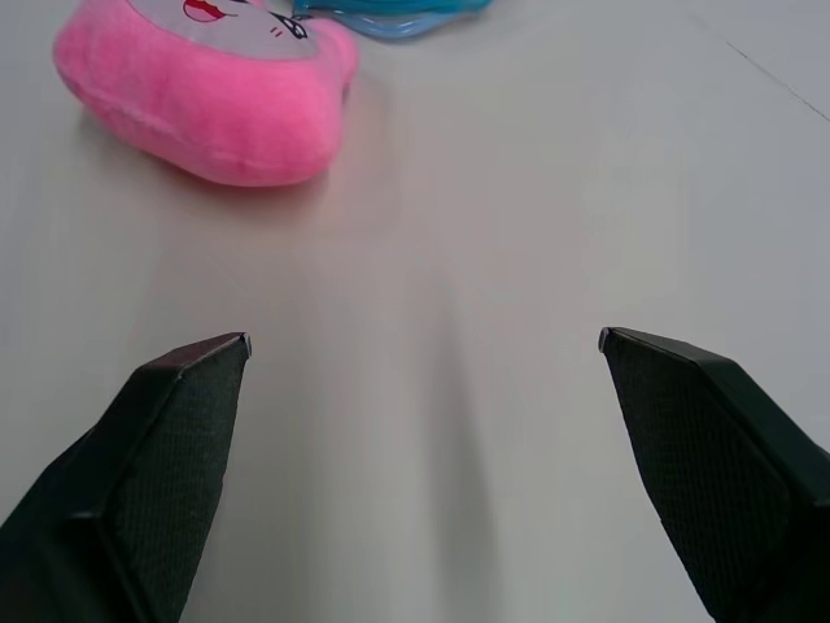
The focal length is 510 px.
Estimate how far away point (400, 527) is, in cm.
14.4
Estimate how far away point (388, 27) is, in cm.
24.7
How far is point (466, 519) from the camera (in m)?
0.146
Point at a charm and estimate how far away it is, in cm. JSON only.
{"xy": [208, 91], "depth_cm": 15.9}
